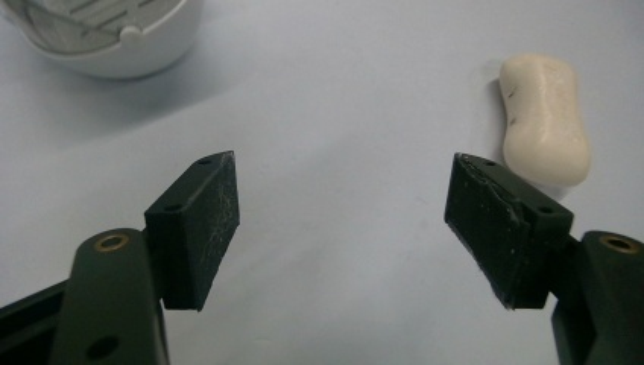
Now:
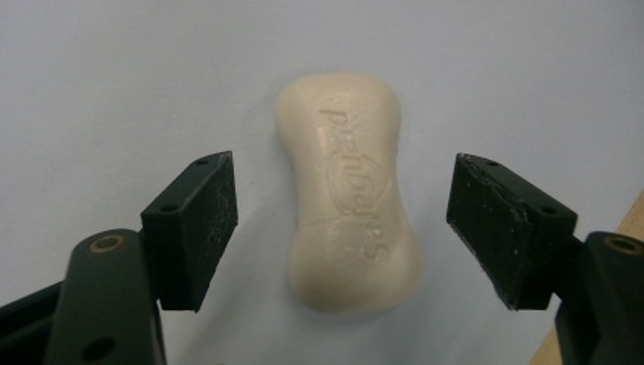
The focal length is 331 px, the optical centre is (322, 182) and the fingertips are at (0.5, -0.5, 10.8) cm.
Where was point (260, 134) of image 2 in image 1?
[478, 84]
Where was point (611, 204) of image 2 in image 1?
out of view
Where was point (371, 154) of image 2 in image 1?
[569, 93]
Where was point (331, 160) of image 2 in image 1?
[548, 89]
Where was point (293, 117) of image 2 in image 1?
[523, 66]
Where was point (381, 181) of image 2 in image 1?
[575, 107]
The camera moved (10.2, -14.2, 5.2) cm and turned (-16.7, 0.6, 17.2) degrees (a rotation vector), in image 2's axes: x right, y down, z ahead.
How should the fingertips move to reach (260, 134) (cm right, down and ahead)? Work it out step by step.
Match in image 1: (478, 84)
Lens distortion: small
Without the rotation = (478, 84) rotated by (16.7, -0.6, -17.2) degrees = (442, -84)
Shift in y = -84 - 134 = -218 px
Pixels from centre = -84 - 182 = -266 px
Depth = (focal length * move down - pixels from centre * move ahead) / shift = (331 * (-14.2) - (-266) * 5.2) / (-218) = (-4700.2 - (-1383.2)) / (-218) = -3317 / (-218) = 15.2 cm
Right of the camera = (x - centre x) * depth / focal length = (260 - 322) * 15.2 / 331 = -2.8 cm
Down from the camera = (y - centre y) * depth / focal length = (134 - 182) * 15.2 / 331 = -2.2 cm
From the fingertips = (right, down, depth) - fingertips = (-2.8, -2.2, 15.2) - (0.5, -0.5, 10.8) = (-3.3, -1.7, 4.4) cm
Is that point where the fingertips would close? no
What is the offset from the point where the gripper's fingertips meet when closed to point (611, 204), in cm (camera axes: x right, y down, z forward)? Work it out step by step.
Match in image 1: out of view, so can't triangulate
Depth: about 16.3 cm
Right of the camera: about 14.4 cm
Down from the camera: about 1.1 cm
From the fingertips = (right, down, depth) - fingertips = (14.4, 1.1, 16.3) - (0.5, -0.5, 10.8) = (13.9, 1.6, 5.5) cm
Is that point where the fingertips would close? no
